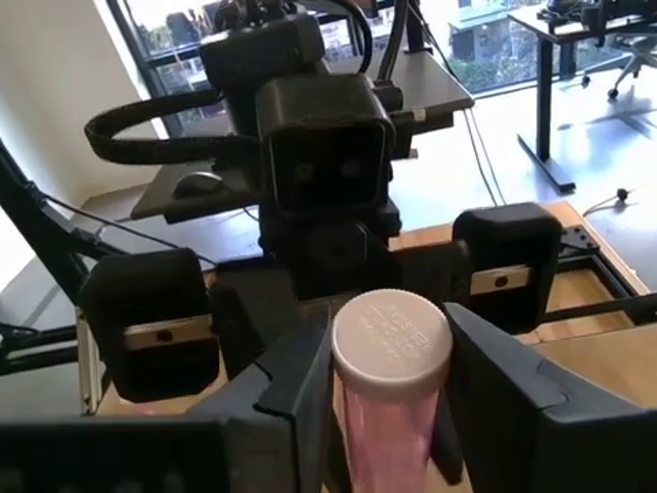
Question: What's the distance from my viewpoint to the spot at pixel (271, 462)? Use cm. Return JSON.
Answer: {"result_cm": 4.7}

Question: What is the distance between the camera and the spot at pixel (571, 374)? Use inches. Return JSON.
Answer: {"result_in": 2.7}

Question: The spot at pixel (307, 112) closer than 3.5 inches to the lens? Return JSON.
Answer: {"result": false}

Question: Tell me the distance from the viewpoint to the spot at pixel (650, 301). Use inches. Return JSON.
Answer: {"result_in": 15.8}

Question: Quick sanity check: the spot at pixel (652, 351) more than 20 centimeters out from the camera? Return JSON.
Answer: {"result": true}

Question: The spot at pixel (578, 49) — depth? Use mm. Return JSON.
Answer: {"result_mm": 3174}

